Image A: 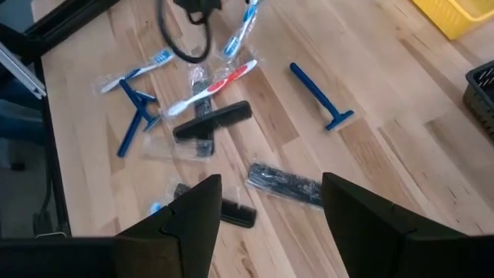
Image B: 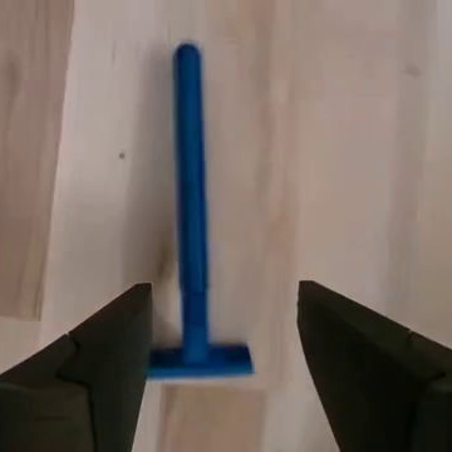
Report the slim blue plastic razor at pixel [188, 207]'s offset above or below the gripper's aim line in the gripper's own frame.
up 1.4 centimetres
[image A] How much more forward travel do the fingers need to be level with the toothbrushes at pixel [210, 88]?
29.7 centimetres
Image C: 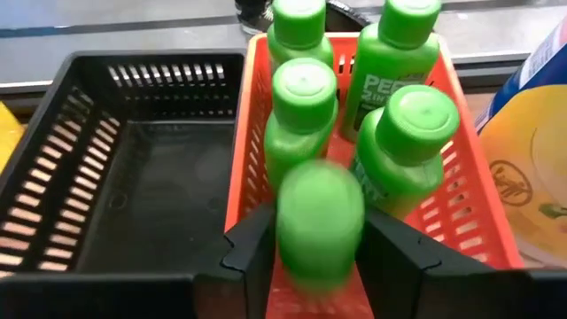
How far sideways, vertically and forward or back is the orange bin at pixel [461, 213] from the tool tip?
right 7.0 centimetres, down 1.5 centimetres, forward 2.0 centimetres
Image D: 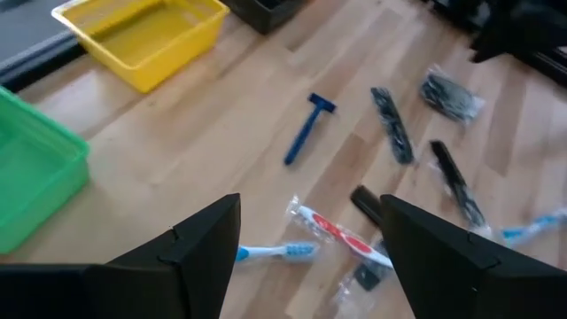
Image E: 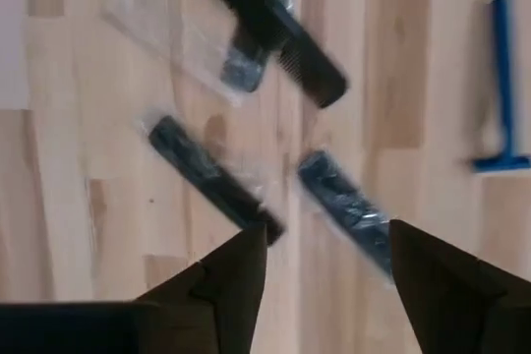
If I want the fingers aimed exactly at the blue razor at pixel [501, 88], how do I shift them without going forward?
right 12.1 centimetres, up 3.7 centimetres
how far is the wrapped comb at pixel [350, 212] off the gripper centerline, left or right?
right 2.6 centimetres
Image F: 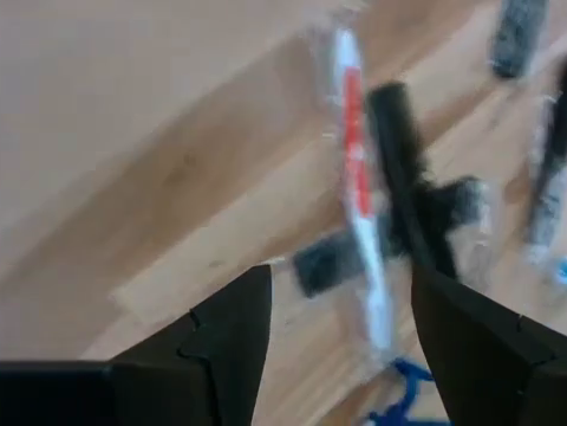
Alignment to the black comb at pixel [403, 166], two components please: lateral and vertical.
right 4.1 centimetres, up 1.1 centimetres
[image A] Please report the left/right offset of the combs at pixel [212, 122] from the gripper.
left 7.0 centimetres
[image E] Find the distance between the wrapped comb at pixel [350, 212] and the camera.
23.7 centimetres
